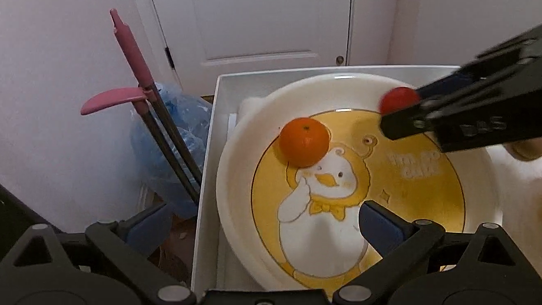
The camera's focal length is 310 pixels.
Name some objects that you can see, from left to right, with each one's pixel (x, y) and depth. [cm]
- pink handled tool: [126, 39]; 31.9 cm
- pink handled tool: [137, 96]; 38.7 cm
- blue plastic bag: [191, 115]; 79.4 cm
- yellow duck plate: [290, 227]; 19.6 cm
- brown round fruit: [303, 142]; 21.0 cm

